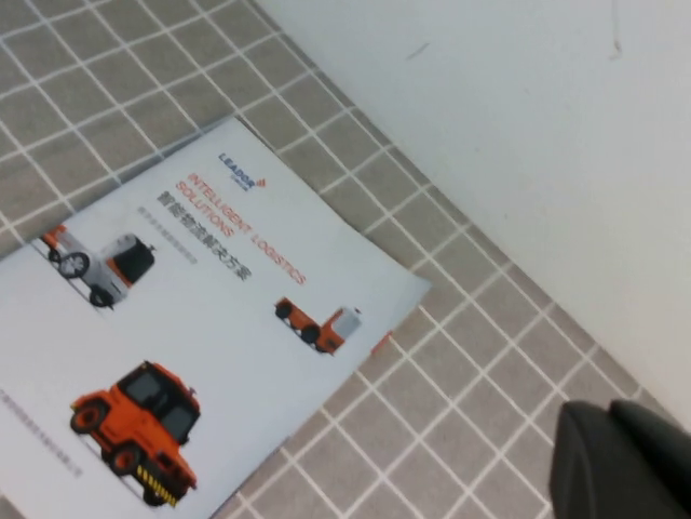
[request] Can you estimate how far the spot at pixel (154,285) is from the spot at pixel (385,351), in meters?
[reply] 0.166m
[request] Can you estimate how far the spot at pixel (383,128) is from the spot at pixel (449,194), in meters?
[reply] 0.079m
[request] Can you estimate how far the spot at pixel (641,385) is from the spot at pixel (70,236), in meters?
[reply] 0.442m
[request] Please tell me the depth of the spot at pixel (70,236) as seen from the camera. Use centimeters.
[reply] 43.3cm
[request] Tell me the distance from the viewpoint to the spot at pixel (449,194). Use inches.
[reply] 21.5in
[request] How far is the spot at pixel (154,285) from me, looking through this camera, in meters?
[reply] 0.436m
